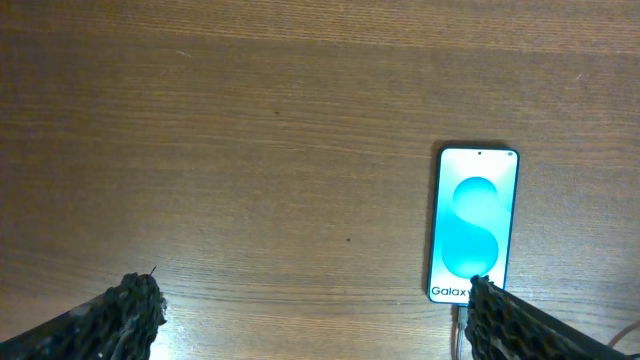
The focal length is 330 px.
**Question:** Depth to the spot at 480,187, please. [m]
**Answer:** 0.314

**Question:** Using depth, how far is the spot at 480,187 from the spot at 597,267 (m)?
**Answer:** 0.153

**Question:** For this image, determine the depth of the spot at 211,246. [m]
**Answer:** 0.339

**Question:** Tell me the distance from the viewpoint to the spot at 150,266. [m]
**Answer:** 0.344

